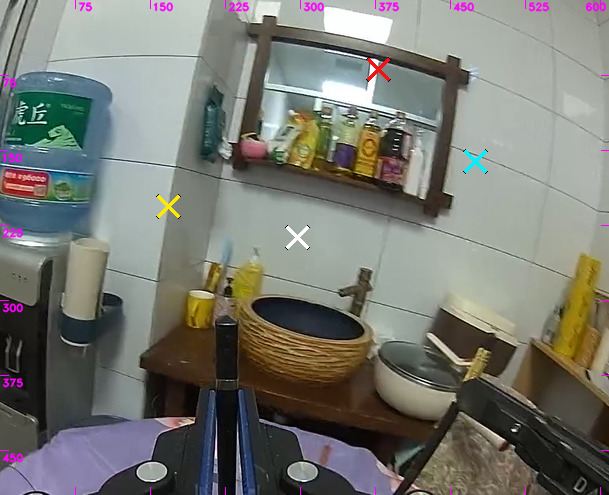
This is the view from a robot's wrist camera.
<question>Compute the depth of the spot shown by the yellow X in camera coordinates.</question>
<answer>92 cm</answer>
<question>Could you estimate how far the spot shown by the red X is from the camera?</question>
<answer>125 cm</answer>
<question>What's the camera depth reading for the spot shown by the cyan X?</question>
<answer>127 cm</answer>
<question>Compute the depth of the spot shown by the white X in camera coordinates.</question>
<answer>132 cm</answer>
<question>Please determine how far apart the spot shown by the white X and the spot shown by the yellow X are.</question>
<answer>51 cm</answer>
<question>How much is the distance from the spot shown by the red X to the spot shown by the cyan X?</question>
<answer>46 cm</answer>
